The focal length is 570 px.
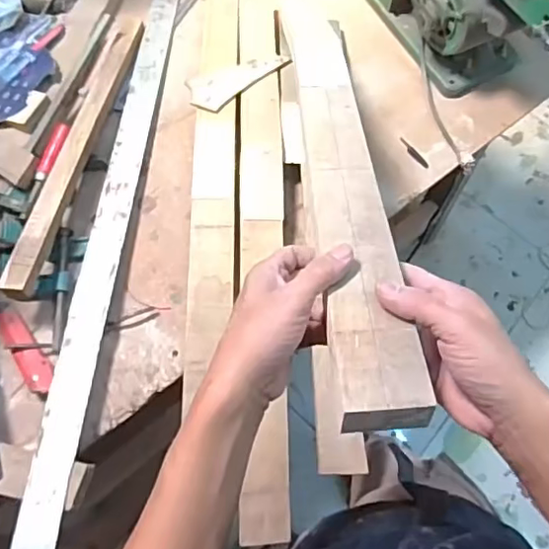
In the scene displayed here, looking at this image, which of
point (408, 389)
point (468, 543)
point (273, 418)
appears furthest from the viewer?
point (273, 418)

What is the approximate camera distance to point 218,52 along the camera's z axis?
2.924 feet

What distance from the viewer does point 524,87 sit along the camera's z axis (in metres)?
0.926

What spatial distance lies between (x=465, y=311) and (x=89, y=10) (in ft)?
2.796

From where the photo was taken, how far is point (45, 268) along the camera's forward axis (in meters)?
0.803

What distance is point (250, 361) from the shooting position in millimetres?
394

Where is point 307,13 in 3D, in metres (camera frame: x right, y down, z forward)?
(0.057, -0.452, 0.942)

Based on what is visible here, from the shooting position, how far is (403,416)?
0.370 meters

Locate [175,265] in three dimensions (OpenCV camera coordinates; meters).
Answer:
(-0.137, -0.015, 0.818)

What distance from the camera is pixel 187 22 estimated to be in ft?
3.120

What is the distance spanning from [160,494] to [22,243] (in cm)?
46.0

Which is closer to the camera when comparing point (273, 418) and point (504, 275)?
point (273, 418)

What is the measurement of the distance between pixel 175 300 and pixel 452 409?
46.7cm

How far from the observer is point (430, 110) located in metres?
0.897

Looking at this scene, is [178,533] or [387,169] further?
[387,169]

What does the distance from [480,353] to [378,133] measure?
23.19 inches

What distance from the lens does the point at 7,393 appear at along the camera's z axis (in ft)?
2.489

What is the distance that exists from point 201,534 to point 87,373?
0.382 meters

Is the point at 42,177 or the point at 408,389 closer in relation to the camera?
the point at 408,389

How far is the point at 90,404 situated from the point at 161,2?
0.670 m

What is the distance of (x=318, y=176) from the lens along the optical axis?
1.678 feet

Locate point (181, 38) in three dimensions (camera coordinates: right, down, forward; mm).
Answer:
(-157, -399, 940)

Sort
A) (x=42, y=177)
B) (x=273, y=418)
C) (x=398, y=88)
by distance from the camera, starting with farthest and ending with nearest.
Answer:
1. (x=398, y=88)
2. (x=42, y=177)
3. (x=273, y=418)
